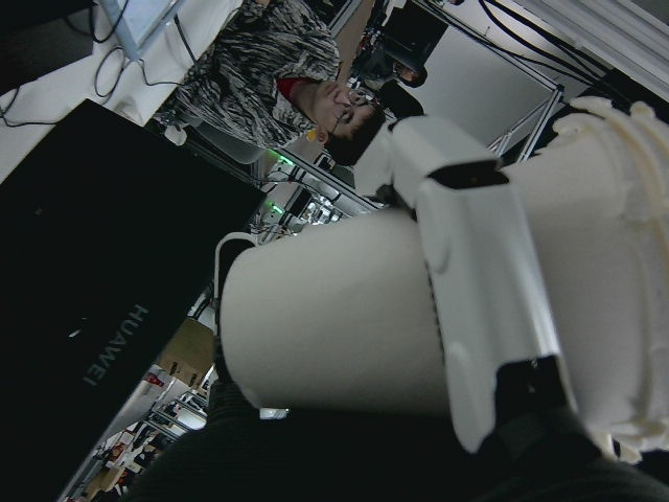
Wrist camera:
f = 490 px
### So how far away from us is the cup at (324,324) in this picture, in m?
around 0.12 m

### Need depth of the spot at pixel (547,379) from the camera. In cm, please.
around 8 cm

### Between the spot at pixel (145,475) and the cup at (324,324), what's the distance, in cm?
around 5 cm

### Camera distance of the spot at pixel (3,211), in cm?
around 62 cm

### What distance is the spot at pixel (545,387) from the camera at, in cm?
around 8 cm

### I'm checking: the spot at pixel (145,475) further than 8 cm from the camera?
yes

